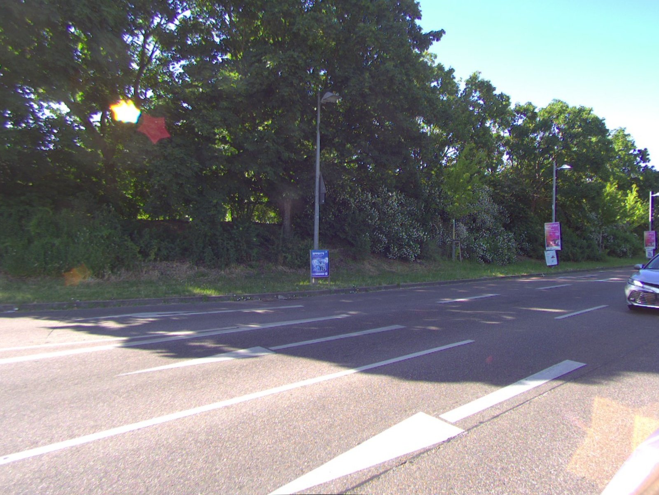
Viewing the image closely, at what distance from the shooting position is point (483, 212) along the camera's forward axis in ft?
87.2

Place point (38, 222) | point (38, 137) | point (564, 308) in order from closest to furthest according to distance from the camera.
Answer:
point (564, 308), point (38, 222), point (38, 137)

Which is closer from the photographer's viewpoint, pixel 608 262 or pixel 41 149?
pixel 41 149

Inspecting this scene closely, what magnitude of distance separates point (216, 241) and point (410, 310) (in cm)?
823

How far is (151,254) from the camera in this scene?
13531 mm

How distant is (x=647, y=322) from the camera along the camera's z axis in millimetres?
8116

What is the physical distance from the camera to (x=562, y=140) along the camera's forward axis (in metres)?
29.4

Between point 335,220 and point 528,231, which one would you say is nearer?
point 335,220

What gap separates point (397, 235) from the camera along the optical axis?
20.1 m

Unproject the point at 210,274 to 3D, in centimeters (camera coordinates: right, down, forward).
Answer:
(-397, 85, 1363)

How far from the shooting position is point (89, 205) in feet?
46.0

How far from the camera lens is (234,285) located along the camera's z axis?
1230 centimetres

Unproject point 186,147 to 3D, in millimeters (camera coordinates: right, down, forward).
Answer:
(-4387, -2954, 12486)

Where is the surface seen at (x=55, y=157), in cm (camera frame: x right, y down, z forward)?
(-998, -315, 1477)

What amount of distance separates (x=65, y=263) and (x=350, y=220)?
11774mm

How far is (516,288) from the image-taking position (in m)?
14.5

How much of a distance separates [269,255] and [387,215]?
23.7 feet

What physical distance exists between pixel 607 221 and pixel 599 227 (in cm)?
514

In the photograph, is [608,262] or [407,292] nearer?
[407,292]

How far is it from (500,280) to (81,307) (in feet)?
50.6

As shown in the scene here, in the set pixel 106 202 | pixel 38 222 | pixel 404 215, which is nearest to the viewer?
pixel 38 222

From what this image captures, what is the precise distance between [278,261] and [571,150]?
2828cm

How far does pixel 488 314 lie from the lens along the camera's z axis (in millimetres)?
8798
